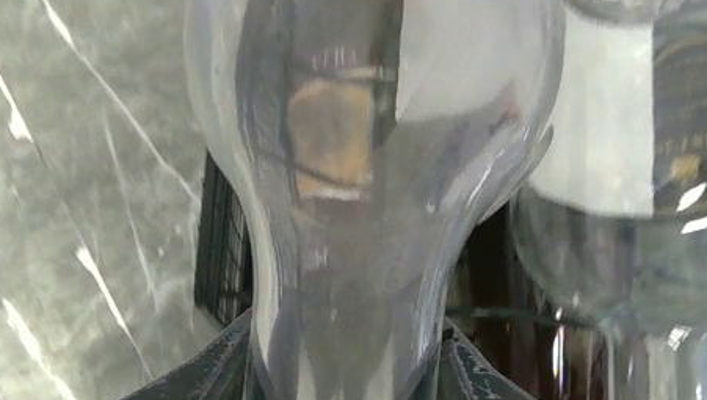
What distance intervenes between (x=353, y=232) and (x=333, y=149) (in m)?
0.017

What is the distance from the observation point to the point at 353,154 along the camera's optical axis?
0.445ft

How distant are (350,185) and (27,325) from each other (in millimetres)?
241

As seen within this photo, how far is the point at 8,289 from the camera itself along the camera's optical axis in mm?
316

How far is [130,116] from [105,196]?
4.3cm

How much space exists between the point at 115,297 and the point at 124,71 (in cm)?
11.6

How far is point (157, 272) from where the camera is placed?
32.6 centimetres

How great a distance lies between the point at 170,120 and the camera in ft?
1.146

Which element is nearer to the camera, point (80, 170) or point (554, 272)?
point (554, 272)

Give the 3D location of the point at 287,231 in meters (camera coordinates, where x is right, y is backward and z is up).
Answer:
(-0.013, -0.131, -0.006)

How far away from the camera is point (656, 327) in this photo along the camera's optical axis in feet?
0.599

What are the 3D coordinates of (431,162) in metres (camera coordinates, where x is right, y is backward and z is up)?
(0.016, -0.138, 0.007)

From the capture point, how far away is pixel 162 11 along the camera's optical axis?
366 mm

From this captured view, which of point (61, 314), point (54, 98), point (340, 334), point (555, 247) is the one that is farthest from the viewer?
point (54, 98)

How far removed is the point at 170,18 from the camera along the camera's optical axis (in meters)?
0.366

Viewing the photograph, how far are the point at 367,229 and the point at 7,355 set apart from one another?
247mm

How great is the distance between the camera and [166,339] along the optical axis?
318 millimetres

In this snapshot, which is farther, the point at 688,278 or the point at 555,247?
the point at 555,247

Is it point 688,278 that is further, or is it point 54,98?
point 54,98

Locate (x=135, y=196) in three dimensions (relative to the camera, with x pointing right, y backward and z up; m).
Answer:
(-0.106, -0.336, 0.001)

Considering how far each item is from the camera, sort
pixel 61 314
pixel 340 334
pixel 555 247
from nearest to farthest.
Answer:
pixel 340 334 → pixel 555 247 → pixel 61 314

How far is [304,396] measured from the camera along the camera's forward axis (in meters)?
0.123
